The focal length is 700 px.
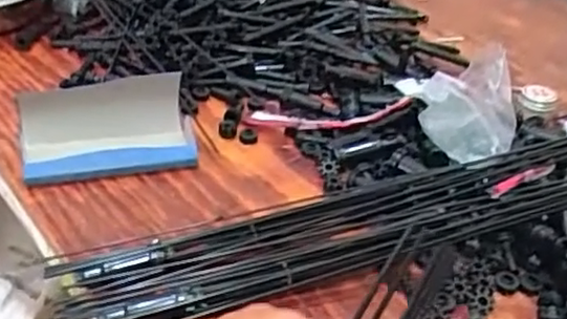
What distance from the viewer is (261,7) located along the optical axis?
2.972ft

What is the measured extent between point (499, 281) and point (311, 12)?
483 mm

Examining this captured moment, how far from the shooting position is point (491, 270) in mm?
575

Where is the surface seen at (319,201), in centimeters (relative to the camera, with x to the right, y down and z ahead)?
(3.0, 3.6, 59.7)

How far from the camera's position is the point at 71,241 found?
0.570 metres

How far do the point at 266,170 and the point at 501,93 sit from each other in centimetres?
23.3

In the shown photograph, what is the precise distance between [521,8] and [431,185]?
0.652 m

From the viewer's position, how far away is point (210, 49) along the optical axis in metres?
0.828

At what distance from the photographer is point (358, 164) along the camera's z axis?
675mm

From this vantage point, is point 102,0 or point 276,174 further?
point 102,0

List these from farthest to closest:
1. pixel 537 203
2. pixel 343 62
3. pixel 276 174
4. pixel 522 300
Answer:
pixel 343 62 > pixel 276 174 > pixel 537 203 > pixel 522 300

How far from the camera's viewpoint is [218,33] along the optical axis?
33.48 inches

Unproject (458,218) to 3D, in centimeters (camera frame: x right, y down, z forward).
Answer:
(14.6, 5.0, 59.4)

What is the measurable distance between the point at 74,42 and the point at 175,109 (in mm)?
248

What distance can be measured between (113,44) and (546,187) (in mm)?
523

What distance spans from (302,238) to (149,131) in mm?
227

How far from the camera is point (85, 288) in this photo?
531mm

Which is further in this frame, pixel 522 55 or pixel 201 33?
pixel 522 55

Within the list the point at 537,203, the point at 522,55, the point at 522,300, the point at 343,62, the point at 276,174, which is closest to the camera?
the point at 522,300

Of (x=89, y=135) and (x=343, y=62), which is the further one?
(x=343, y=62)

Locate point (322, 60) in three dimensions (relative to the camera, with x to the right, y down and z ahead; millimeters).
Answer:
(46, -118, 843)

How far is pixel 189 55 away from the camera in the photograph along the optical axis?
2.683ft

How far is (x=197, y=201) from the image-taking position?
0.637 meters
